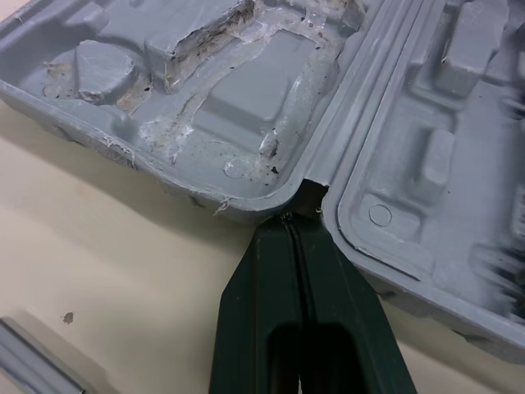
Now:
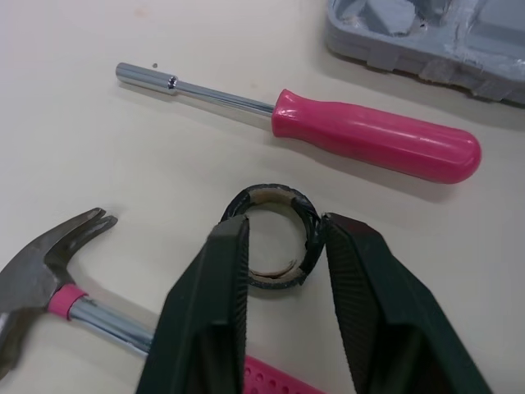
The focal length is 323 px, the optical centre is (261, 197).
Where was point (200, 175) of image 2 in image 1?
out of view
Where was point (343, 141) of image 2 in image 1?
out of view
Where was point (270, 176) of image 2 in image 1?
out of view
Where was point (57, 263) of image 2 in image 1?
out of view
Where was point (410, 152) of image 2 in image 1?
out of view
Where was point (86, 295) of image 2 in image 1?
out of view
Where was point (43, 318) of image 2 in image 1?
out of view
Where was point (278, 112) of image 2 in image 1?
out of view
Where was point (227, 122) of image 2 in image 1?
out of view
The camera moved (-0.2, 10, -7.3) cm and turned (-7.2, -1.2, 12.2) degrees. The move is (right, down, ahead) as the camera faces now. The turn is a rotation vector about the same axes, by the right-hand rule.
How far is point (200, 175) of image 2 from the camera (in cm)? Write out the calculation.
Same point in image 1: out of view, so can't triangulate
Depth ≈ 15.3 cm
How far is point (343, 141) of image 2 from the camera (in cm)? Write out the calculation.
Same point in image 1: out of view, so can't triangulate
Depth ≈ 13.4 cm
